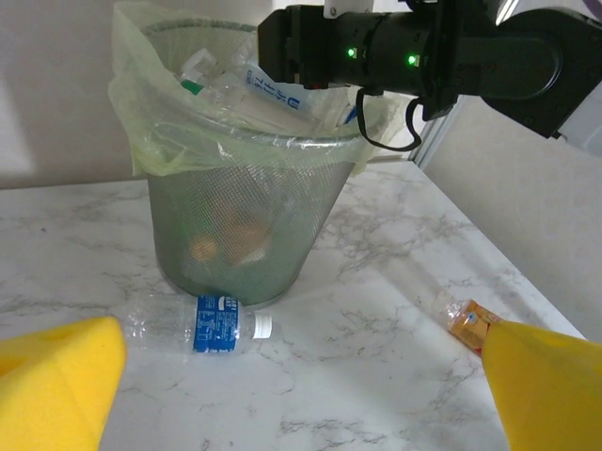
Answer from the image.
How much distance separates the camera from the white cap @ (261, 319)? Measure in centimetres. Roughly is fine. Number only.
44
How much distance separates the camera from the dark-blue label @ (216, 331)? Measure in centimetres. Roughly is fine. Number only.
41
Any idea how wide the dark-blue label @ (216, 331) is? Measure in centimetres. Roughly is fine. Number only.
4
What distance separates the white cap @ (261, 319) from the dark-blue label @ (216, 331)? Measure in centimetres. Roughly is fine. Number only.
6
